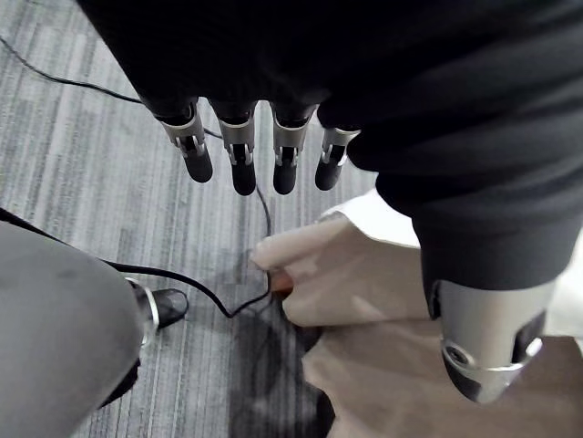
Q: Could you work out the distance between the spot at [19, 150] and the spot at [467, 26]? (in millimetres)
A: Approximately 713 mm
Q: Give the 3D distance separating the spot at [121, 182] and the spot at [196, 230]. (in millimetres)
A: Approximately 169 mm
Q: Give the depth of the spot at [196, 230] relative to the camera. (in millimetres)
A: Approximately 578 mm
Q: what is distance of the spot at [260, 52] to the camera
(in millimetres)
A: Approximately 65 mm
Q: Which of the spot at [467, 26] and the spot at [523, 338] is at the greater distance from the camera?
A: The spot at [523, 338]
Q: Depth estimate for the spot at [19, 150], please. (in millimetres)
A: Approximately 500 mm
